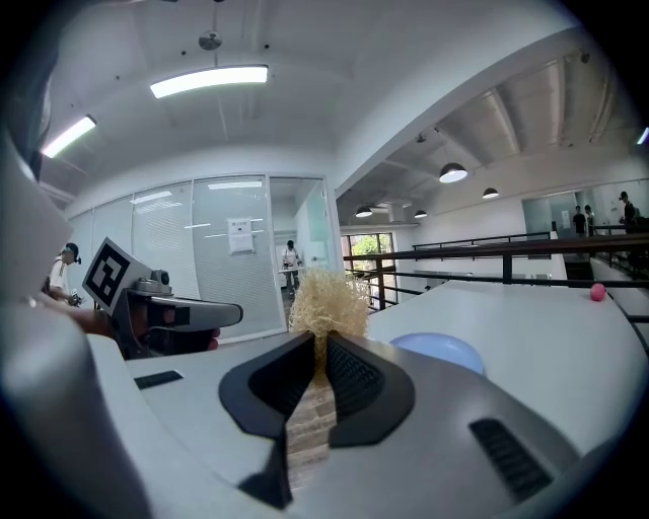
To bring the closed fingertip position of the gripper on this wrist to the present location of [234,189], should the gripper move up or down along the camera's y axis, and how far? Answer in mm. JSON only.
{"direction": "up", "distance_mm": 1029}

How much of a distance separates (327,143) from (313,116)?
611 millimetres

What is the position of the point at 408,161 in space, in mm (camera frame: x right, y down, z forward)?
(2492, -2820, 3882)

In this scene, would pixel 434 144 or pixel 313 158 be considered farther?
pixel 434 144

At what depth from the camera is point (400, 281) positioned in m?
6.998

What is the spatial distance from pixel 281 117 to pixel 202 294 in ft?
10.487

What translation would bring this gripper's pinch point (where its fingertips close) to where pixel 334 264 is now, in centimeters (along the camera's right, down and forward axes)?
(14.9, 10.1, 244.4)

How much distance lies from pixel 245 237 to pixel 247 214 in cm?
34.4

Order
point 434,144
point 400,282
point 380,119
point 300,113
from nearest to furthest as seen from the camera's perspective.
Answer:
point 380,119 < point 300,113 < point 434,144 < point 400,282

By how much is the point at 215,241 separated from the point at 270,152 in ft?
5.387

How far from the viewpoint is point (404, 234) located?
6.833 meters

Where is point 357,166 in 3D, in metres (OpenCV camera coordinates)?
(0.439, -1.220, 1.925)

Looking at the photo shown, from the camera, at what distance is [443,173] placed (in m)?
2.138

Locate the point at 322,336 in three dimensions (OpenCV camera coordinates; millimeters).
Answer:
(-2, 58, 102)

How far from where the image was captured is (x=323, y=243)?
273.4 centimetres

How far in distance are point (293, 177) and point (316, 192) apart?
20.15 inches

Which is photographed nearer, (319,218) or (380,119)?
(380,119)

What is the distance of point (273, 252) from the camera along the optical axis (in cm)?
217.3

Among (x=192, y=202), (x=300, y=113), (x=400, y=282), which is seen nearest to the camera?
(x=192, y=202)

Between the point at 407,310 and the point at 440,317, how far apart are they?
0.161m

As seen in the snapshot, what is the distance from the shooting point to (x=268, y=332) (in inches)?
82.14

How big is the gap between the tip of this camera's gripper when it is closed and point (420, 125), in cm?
184.7

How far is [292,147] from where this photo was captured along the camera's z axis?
227.3 centimetres

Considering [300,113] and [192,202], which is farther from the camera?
[300,113]

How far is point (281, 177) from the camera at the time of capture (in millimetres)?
2215

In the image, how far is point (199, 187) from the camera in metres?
1.757

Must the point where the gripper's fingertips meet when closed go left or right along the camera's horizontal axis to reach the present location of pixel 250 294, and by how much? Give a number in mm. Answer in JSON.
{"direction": "left", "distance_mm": 1063}
